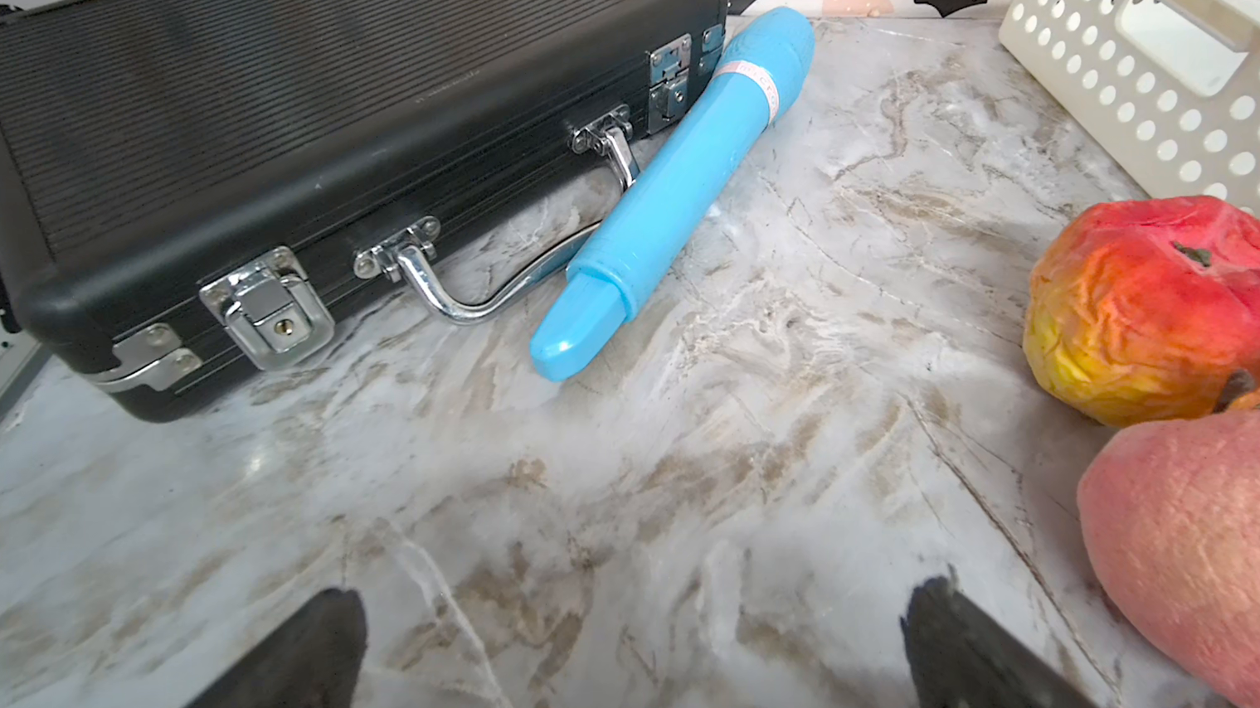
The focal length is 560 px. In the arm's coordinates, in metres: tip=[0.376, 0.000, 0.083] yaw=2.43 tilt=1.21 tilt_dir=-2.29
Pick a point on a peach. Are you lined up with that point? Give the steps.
Peach: at (1259, 521)
Where the gripper would land if lowered vertically: (632, 696)
Error right in the image ~ 0.136 m
Error up in the image ~ 0.020 m
Image right, in the arm's axes = (cos(yaw), sin(yaw)) = (cos(2.43), sin(2.43)) = (-0.757, 0.653)
Image up, in the arm's axes = (-sin(yaw), cos(yaw)) = (-0.653, -0.757)
Move = error right * image right + error up * image up = 0.136 * (-0.757, 0.653) + 0.020 * (-0.653, -0.757) = (-0.116, 0.074) m
Target = tip + move = (0.376, 0.000) + (-0.116, 0.074) = (0.260, 0.074) m
Length of the move = sqrt((-0.116)**2 + 0.074**2) = 0.138 m
Lined up (within 0.02 m)? 0.138 >= 0.02, so no
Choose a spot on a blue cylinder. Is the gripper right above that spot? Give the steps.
Blue cylinder: at (618, 269)
Where the gripper would land if lowered vertically: (632, 696)
Error right in the image ~ -0.006 m
Error up in the image ~ 0.117 m
Image right, in the arm's axes = (cos(yaw), sin(yaw)) = (cos(2.43), sin(2.43)) = (-0.757, 0.653)
Image up, in the arm's axes = (-sin(yaw), cos(yaw)) = (-0.653, -0.757)
Move = error right * image right + error up * image up = -0.006 * (-0.757, 0.653) + 0.117 * (-0.653, -0.757) = (-0.072, -0.092) m
Target = tip + move = (0.376, 0.000) + (-0.072, -0.092) = (0.304, -0.092) m
Length of the move = sqrt((-0.072)**2 + (-0.092)**2) = 0.117 m
Lined up (within 0.02 m)? 0.117 >= 0.02, so no
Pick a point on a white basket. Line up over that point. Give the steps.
White basket: at (1220, 17)
Where the gripper would land if lowered vertically: (632, 696)
Error right in the image ~ 0.235 m
Error up in the image ~ 0.200 m
Image right, in the arm's axes = (cos(yaw), sin(yaw)) = (cos(2.43), sin(2.43)) = (-0.757, 0.653)
Image up, in the arm's axes = (-sin(yaw), cos(yaw)) = (-0.653, -0.757)
Move = error right * image right + error up * image up = 0.235 * (-0.757, 0.653) + 0.200 * (-0.653, -0.757) = (-0.308, 0.002) m
Target = tip + move = (0.376, 0.000) + (-0.308, 0.002) = (0.068, 0.002) m
Length of the move = sqrt((-0.308)**2 + 0.002**2) = 0.308 m
Lined up to begin with (within 0.02 m)? 0.308 >= 0.02, so no
